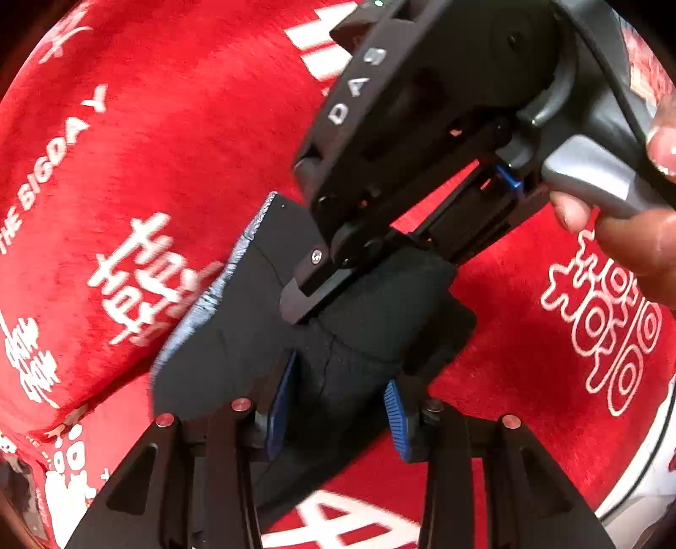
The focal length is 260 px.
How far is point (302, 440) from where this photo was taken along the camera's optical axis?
11.5cm

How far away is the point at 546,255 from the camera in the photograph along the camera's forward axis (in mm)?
210

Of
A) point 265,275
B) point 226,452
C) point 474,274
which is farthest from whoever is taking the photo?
point 474,274

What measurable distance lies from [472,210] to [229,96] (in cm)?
25.4

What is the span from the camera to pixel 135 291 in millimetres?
240

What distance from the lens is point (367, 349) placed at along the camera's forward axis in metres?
0.102

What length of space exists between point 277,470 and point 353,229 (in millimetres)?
136

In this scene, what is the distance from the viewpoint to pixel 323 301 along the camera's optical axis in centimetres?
10.6

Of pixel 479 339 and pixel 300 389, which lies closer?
pixel 300 389

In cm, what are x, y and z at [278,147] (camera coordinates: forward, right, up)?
(23.7, -6.2, 14.6)

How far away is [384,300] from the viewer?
0.325 feet

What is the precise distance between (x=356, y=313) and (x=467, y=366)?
0.465 ft

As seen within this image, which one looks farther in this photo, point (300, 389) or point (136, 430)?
point (136, 430)

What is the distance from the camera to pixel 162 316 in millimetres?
264

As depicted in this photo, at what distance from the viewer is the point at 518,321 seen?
0.191m

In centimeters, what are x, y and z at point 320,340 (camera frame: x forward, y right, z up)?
(11.3, -0.8, -2.3)

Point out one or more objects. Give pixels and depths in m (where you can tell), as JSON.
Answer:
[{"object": "black pants", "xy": [261, 321]}, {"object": "red cloth", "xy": [168, 127], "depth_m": 0.185}]

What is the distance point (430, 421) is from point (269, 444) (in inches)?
1.95
